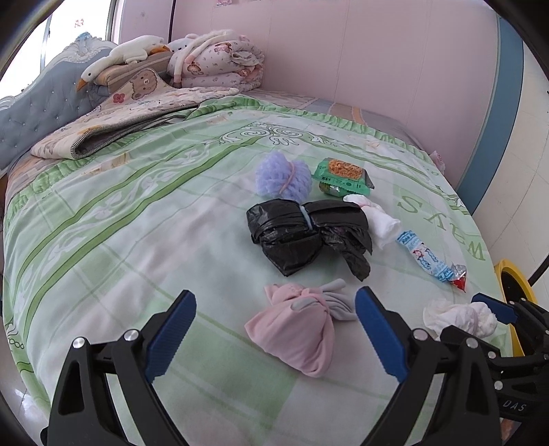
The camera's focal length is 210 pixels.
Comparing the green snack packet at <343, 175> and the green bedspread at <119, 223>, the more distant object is the green snack packet.
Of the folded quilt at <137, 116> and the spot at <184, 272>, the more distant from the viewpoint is the folded quilt at <137, 116>.
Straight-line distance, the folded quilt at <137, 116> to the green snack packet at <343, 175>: 59.1 cm.
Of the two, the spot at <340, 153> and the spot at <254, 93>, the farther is the spot at <254, 93>.
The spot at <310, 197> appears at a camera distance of 27.0 cm.
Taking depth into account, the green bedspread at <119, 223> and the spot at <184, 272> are 11.7 cm apart.
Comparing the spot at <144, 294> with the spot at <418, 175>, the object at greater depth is the spot at <418, 175>.
